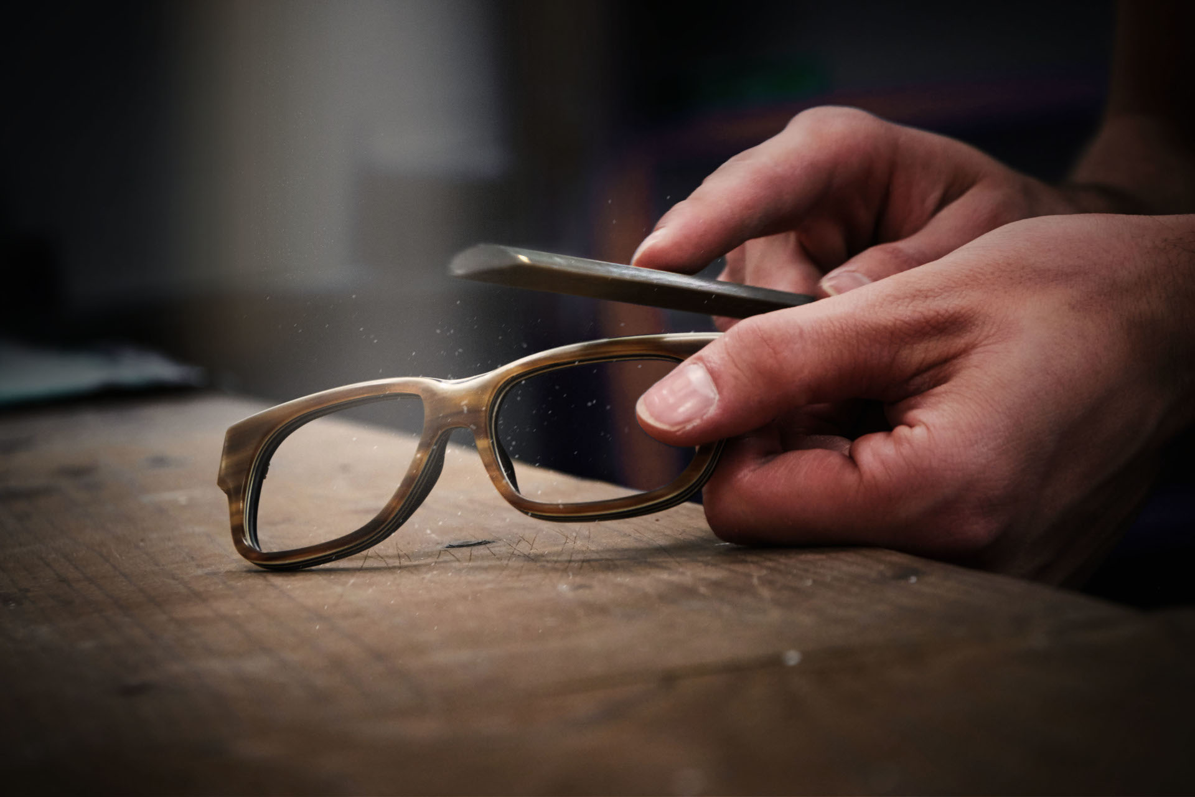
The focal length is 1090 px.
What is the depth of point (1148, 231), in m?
0.246
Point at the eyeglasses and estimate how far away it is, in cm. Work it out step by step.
Location: (501, 438)
Edge pixels: (224, 491), (719, 441)
Size in pixels = √((719 - 224)² + (491 - 441)²) = 498 px
Actual size ≈ 12.2 cm
Depth = focal length × actual size / size in pixels = 1090 × 12.2 / 498 = 26.7 cm
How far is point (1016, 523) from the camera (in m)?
0.235
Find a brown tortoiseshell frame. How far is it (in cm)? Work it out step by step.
Location: (432, 447)
Edge pixels: (220, 487), (718, 443)
Size in pixels = √((718 - 220)² + (487 - 443)²) = 500 px
Actual size ≈ 11.8 cm
Depth = focal length × actual size / size in pixels = 1090 × 11.8 / 500 = 25.7 cm
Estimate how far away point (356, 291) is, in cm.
38.7
